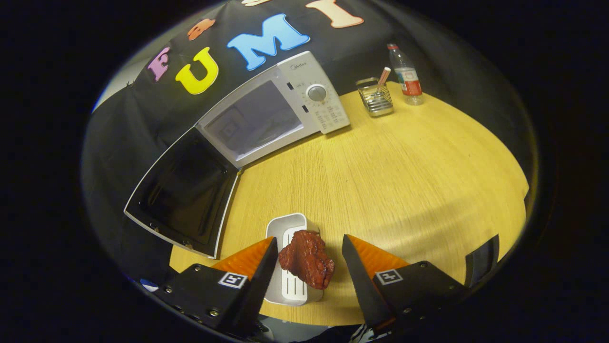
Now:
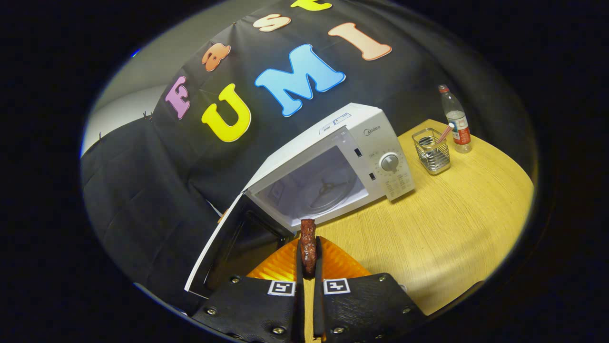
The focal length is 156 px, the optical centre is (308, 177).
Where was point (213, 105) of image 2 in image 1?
[187, 65]
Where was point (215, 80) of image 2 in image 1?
[194, 46]
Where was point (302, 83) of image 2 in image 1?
[268, 43]
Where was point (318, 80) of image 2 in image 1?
[283, 41]
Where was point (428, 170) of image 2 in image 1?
[369, 112]
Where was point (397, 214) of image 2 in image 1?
[329, 147]
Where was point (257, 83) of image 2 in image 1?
[229, 45]
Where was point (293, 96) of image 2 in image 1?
[259, 53]
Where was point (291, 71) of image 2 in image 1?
[261, 35]
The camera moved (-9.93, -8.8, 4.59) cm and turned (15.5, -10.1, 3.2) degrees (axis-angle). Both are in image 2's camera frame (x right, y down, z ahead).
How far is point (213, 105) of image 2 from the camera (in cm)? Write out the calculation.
Match in image 1: (187, 65)
Lens distortion: too large to triangulate
Estimated depth ≈ 67.6 cm
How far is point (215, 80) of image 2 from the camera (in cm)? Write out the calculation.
Match in image 1: (194, 46)
Lens distortion: too large to triangulate
Estimated depth ≈ 59.7 cm
